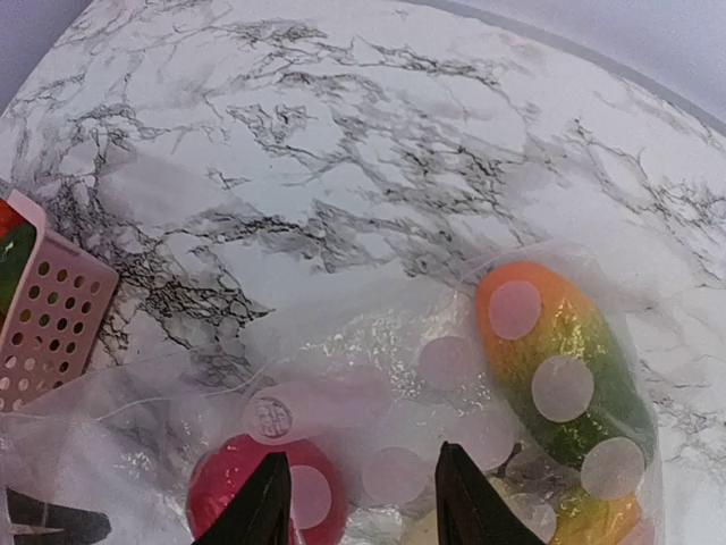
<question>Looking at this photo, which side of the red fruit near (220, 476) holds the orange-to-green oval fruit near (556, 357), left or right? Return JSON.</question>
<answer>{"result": "right"}</answer>
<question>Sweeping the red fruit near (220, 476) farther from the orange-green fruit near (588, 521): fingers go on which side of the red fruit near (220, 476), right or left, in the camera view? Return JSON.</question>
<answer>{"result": "right"}</answer>
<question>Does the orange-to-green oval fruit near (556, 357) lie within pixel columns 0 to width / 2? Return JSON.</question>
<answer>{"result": "no"}</answer>
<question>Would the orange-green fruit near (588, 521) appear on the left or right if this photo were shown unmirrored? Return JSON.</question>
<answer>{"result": "right"}</answer>
